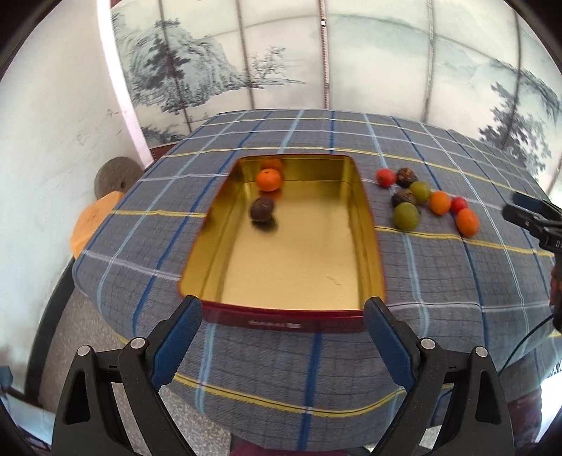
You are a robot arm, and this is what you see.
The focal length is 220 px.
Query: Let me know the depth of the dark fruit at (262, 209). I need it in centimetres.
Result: 26.8 cm.
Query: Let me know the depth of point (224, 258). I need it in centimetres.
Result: 25.1 cm.
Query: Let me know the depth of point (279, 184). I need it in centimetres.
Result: 32.0 cm.
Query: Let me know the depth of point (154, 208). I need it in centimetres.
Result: 33.9 cm.
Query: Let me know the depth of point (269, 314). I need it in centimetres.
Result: 15.7 cm.
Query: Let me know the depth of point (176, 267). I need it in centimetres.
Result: 24.7 cm.
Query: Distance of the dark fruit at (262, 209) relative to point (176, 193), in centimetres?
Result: 19.8 cm.
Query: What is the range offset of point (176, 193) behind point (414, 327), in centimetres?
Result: 19.2 cm.
